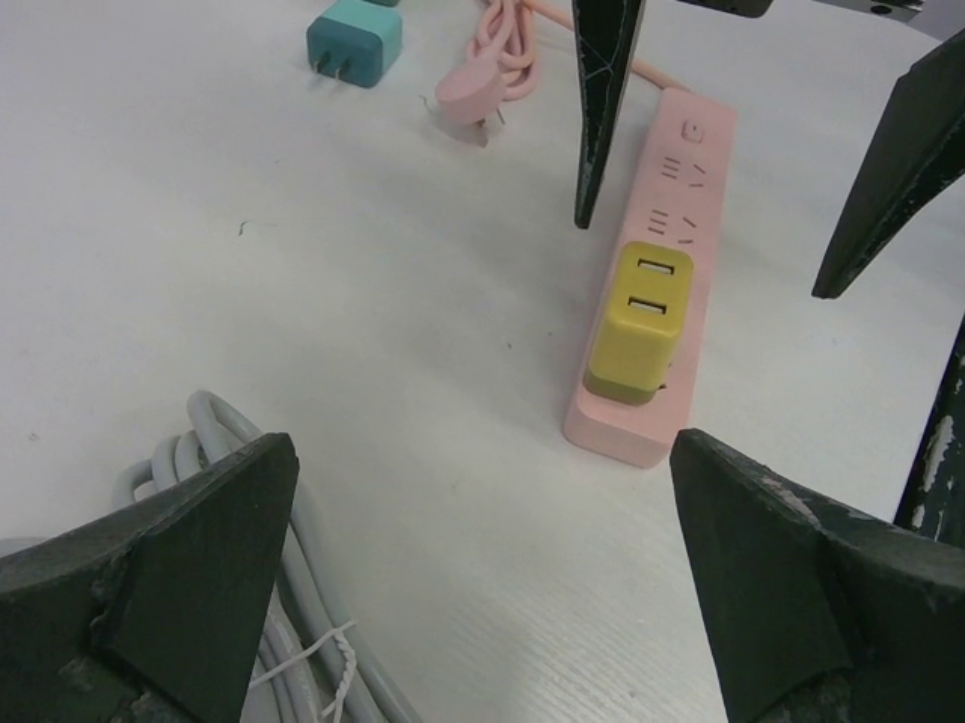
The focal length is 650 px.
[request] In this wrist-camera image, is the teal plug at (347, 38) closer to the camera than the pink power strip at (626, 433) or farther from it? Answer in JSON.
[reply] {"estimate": "farther"}
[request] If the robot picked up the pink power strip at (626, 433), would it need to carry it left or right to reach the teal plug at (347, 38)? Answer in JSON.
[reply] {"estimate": "left"}
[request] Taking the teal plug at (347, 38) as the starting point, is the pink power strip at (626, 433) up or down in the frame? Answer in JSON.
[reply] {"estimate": "down"}
